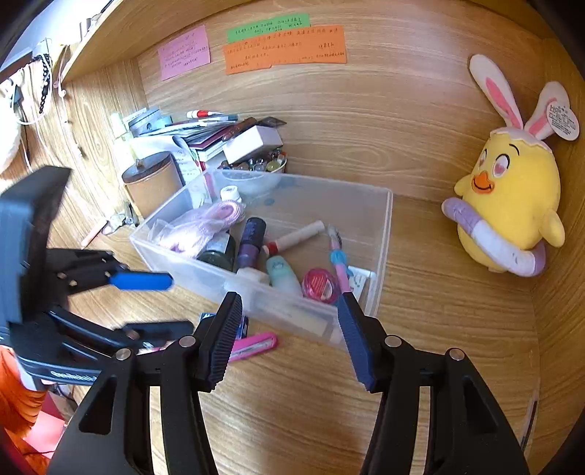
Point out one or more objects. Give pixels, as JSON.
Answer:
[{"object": "clear bin", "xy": [383, 234]}]

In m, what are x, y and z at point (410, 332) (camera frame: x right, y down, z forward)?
(0.117, 0.085, 0.180)

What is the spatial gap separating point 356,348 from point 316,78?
0.34 meters

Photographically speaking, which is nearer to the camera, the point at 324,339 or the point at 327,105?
the point at 324,339

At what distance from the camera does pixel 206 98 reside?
355 mm

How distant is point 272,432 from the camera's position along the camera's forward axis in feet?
0.43

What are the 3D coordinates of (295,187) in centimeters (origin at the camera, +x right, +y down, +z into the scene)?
(0.9, -6.8, 27.4)

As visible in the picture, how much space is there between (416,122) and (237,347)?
360 millimetres

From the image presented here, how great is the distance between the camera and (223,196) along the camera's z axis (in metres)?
0.30

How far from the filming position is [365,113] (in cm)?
28.1

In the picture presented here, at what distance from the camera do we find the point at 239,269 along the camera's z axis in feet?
0.69

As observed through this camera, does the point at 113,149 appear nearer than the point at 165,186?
No

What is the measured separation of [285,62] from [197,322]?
37.7 cm

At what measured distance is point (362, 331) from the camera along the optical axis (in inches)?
3.25

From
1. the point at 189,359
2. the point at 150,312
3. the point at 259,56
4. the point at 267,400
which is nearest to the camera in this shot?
the point at 189,359

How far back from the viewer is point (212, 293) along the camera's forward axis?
0.689ft

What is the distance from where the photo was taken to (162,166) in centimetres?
28.3

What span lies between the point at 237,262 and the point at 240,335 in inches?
3.15
